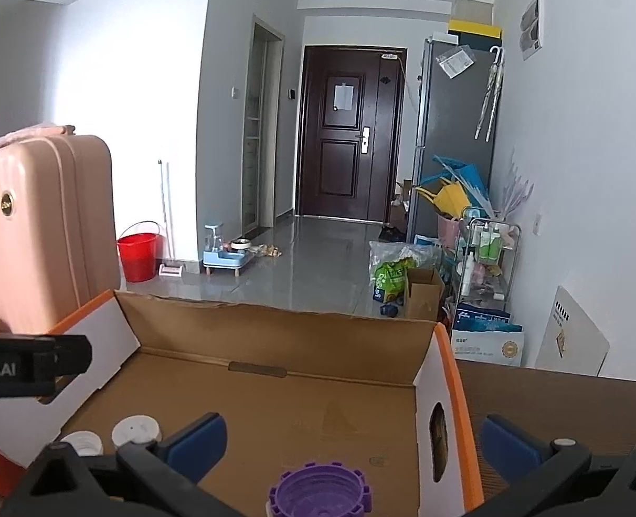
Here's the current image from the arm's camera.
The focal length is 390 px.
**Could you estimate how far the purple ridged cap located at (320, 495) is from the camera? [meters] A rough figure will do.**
0.17 m

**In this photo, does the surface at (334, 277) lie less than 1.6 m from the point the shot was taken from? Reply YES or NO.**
NO

